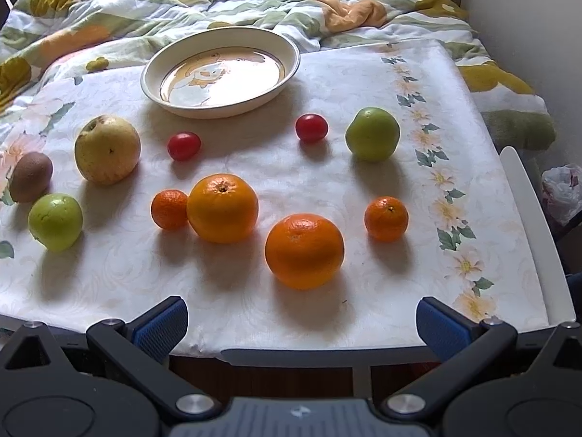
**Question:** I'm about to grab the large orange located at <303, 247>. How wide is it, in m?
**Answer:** around 0.056 meters

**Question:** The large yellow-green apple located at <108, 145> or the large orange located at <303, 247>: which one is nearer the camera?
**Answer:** the large orange

